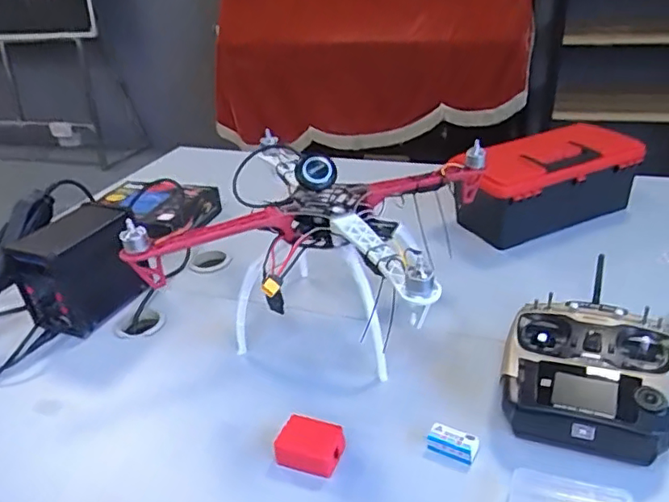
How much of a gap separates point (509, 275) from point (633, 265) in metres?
0.196

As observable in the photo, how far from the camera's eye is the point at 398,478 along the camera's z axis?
584 mm

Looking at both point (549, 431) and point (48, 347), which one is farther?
point (48, 347)

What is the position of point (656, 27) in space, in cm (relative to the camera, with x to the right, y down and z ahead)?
(96.9, -67.2, 170.5)

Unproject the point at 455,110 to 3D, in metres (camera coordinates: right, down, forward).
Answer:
(0.465, -0.540, 2.213)

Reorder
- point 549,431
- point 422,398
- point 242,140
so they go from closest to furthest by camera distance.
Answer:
point 549,431
point 422,398
point 242,140

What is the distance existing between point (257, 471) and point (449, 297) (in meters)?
0.367

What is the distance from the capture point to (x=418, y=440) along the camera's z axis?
2.009ft

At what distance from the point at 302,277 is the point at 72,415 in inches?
14.44

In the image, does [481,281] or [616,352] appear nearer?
[616,352]

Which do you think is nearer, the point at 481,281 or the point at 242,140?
the point at 481,281

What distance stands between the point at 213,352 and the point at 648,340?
0.537m

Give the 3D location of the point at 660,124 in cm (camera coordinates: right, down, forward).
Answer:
(112.4, -43.6, 195.2)

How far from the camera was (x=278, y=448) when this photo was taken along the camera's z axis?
61.5cm

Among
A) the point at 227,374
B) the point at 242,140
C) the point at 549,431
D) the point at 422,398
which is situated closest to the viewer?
the point at 549,431

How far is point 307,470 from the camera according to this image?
0.604m

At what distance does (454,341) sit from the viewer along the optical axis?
749 millimetres

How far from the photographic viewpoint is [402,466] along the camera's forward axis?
1.955 feet

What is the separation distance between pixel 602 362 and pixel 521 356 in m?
0.081

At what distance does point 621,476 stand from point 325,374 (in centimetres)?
34.9

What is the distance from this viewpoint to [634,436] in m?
0.533

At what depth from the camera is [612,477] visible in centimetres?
53.8

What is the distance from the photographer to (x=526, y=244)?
0.921 metres
